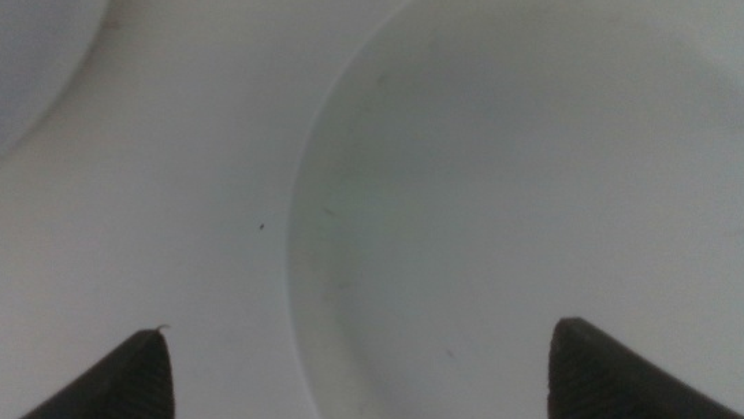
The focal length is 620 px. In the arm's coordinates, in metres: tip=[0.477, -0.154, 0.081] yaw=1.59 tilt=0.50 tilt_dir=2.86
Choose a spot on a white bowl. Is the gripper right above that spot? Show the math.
White bowl: pixel (546, 199)
Going straight down, the gripper lands at: (329, 333)
Offset right in the image ≈ 0.068 m
Offset up in the image ≈ 0.037 m
Image right, in the arm's axes = (cos(yaw), sin(yaw)) = (cos(1.59), sin(1.59)) = (-0.019, 1.000)
Image up, in the arm's axes = (-sin(yaw), cos(yaw)) = (-1.000, -0.019)
Move = offset right * image right + offset up * image up = 0.068 * (-0.019, 1.000) + 0.037 * (-1.000, -0.019) = (-0.038, 0.067) m
New position = tip + move = (0.477, -0.154) + (-0.038, 0.067) = (0.439, -0.087) m
Length of the move = sqrt((-0.038)^2 + 0.067^2) = 0.077 m
Lined up (within 0.02 m)? 0.077 >= 0.02, so no
